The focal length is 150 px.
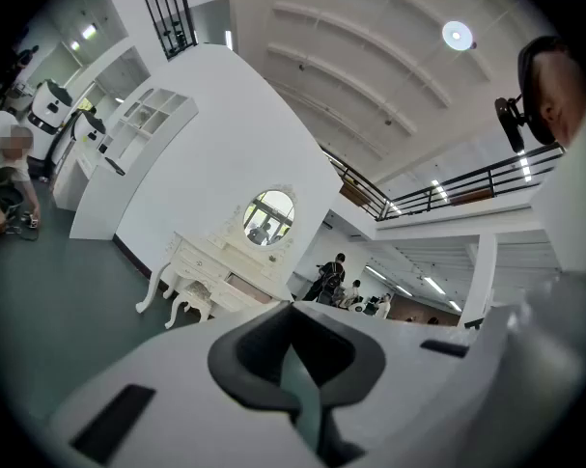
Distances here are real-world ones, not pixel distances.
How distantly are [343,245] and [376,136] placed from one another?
4283mm

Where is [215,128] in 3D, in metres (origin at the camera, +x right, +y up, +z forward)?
(-0.858, 1.177, 1.294)

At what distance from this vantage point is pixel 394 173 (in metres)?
4.239

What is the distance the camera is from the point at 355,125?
176.56 inches

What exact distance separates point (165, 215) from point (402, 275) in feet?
23.028

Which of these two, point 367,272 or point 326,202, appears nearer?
point 326,202

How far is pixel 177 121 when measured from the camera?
3.574ft

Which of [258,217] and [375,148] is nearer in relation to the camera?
[258,217]

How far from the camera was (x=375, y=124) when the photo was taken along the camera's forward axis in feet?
13.231

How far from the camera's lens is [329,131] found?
5124 mm

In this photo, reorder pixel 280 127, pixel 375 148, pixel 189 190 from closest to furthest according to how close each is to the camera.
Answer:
1. pixel 189 190
2. pixel 280 127
3. pixel 375 148

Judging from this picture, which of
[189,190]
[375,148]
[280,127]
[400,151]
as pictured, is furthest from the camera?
[375,148]

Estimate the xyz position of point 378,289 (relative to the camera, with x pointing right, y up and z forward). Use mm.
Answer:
(3680, -2365, 5517)

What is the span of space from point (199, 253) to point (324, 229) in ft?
12.712

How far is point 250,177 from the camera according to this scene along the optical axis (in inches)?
52.73

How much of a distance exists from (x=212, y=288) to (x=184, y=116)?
1854 mm

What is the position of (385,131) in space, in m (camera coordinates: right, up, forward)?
(3.305, 3.630, 4.022)

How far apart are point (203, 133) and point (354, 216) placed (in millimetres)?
3296

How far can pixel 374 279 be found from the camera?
543.1 centimetres

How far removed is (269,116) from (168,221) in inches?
63.48

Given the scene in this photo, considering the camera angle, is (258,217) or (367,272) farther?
(367,272)

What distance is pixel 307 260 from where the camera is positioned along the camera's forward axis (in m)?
4.206

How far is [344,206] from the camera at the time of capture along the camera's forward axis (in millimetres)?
3269
